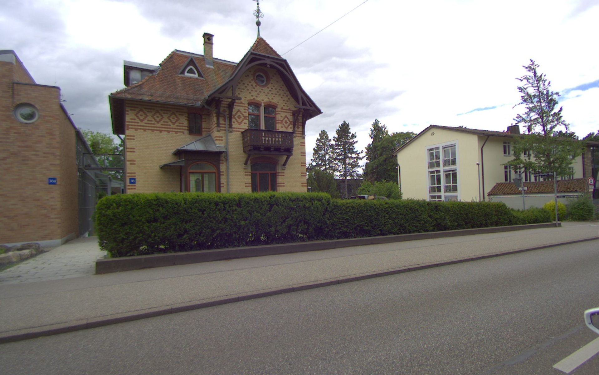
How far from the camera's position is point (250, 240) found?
8811mm

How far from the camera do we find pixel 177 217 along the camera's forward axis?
7749 mm

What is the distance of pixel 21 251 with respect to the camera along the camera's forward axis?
378 inches

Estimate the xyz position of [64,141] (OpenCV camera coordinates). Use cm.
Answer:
(-1293, -251, 1676)

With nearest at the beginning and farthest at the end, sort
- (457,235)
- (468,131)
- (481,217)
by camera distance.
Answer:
1. (457,235)
2. (481,217)
3. (468,131)

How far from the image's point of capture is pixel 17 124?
45.3ft

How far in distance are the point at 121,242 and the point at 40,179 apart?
34.9 ft

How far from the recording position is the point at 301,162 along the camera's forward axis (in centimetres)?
1977

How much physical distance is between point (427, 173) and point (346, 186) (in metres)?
34.0

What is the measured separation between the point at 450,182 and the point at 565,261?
3156 cm

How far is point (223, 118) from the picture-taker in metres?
17.2

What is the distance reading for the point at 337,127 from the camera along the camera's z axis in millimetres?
69790

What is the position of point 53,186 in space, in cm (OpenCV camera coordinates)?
(-1165, -14, 1441)

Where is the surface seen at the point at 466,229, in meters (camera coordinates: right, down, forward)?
(7.08, 1.62, 13.21)

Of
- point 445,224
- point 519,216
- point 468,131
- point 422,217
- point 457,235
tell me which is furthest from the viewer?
point 468,131

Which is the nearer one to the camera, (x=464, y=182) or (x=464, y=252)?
(x=464, y=252)

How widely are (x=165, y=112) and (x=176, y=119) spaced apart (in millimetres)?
630

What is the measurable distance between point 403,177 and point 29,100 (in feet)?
129

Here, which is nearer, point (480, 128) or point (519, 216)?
point (519, 216)

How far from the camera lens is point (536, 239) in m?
10.3

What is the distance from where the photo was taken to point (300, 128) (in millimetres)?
19776

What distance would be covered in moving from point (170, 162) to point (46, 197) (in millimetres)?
5648
